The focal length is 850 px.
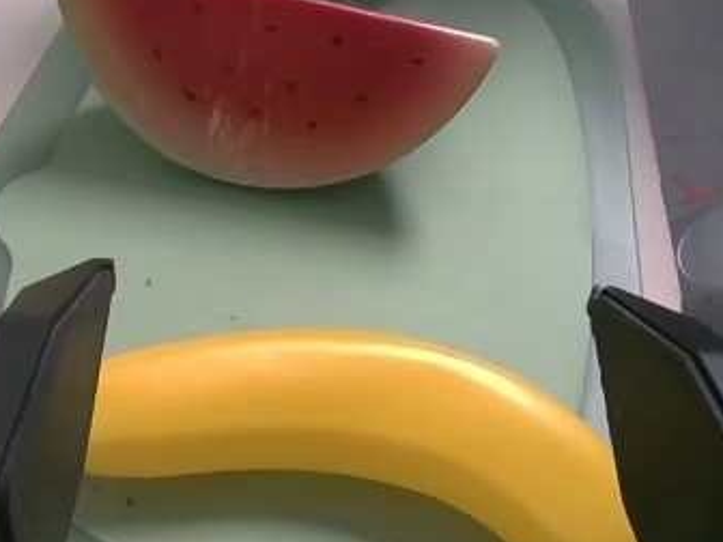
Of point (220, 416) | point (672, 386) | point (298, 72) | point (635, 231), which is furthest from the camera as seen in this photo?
point (635, 231)

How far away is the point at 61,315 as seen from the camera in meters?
0.101

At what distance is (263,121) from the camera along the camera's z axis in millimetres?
253

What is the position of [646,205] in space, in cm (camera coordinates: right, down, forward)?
(9.8, -2.3, 30.3)

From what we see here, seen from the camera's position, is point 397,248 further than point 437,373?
Yes

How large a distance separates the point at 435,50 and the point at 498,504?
12.3cm

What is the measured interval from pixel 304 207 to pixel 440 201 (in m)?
0.046

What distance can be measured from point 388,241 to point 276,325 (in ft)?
0.162

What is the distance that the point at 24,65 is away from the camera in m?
0.299

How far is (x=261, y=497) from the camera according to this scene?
21.0 cm

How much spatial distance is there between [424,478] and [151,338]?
0.086 metres

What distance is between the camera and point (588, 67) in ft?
1.138

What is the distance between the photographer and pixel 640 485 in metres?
0.113

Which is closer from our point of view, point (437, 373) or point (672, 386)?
point (672, 386)

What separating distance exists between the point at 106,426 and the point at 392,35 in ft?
0.429

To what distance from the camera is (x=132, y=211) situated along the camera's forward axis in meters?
0.262

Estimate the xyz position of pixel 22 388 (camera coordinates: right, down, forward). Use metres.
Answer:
(-0.036, 0.013, 0.088)

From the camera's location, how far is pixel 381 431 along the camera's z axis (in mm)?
198

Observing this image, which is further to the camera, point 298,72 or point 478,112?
point 478,112

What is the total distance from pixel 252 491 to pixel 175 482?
1.9 centimetres

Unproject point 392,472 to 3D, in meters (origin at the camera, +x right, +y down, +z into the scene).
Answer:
(0.007, 0.047, 0.202)

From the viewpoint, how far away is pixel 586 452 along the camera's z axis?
0.654 ft

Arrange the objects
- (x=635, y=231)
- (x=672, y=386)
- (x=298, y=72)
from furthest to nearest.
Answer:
1. (x=635, y=231)
2. (x=298, y=72)
3. (x=672, y=386)
